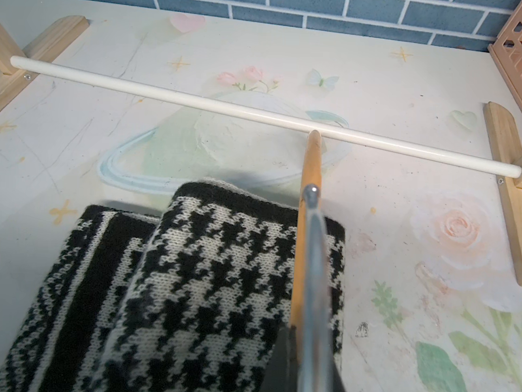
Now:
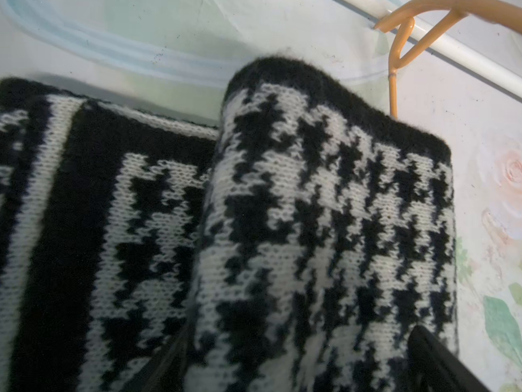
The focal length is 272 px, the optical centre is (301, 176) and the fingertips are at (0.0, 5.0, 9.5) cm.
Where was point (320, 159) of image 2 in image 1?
[204, 232]
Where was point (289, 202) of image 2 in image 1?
[174, 253]
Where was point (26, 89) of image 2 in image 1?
[95, 210]
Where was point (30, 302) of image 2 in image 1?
[67, 312]
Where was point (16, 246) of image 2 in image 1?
[73, 286]
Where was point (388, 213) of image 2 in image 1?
[266, 266]
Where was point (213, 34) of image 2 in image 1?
[199, 164]
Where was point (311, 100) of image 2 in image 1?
[203, 201]
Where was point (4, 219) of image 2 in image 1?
[71, 272]
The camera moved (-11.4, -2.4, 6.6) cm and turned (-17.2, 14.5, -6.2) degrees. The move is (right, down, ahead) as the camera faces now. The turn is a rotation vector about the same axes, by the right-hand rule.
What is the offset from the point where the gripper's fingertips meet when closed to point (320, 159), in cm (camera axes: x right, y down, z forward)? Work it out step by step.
Same point in image 1: (204, 232)
Lens distortion: small
Corrected for the turn = (204, 232) rotated by (17.2, -14.5, 6.2) degrees = (116, 135)
Parallax in x = 116 - 320 = -204 px
Pixels from centre = 116 - 301 = -185 px
Depth = (focal length * move right - pixels from centre * move ahead) / parallax = (272 * (-11.4) - (-185) * 6.6) / (-204) = (-3100.8 - (-1221)) / (-204) = -1879.8 / (-204) = 9.2 cm
Right of the camera = (x - centre x) * depth / focal length = (320 - 301) * 9.2 / 272 = 0.6 cm
Down from the camera = (y - centre y) * depth / focal length = (159 - 176) * 9.2 / 272 = -0.6 cm
From the fingertips = (right, down, depth) - fingertips = (0.6, -0.6, 9.2) - (0.0, 5.0, 9.5) = (0.6, -5.6, -0.3) cm
Between the fingers? no
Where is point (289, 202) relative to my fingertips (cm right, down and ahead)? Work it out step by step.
Same point in image 1: (174, 253)
Lens distortion: small
Corrected for the turn = (174, 253) rotated by (17.2, -14.5, 6.2) degrees = (79, 155)
Parallax in x = 79 - 289 = -210 px
Pixels from centre = 79 - 301 = -222 px
Depth = (focal length * move right - pixels from centre * move ahead) / parallax = (272 * (-11.4) - (-222) * 6.6) / (-210) = (-3100.8 - (-1465.2)) / (-210) = -1635.6 / (-210) = 7.8 cm
Right of the camera = (x - centre x) * depth / focal length = (289 - 301) * 7.8 / 272 = -0.3 cm
Down from the camera = (y - centre y) * depth / focal length = (202 - 176) * 7.8 / 272 = 0.7 cm
From the fingertips = (right, down, depth) - fingertips = (-0.3, 0.7, 7.8) - (0.0, 5.0, 9.5) = (-0.3, -4.3, -1.7) cm
Between the fingers? no
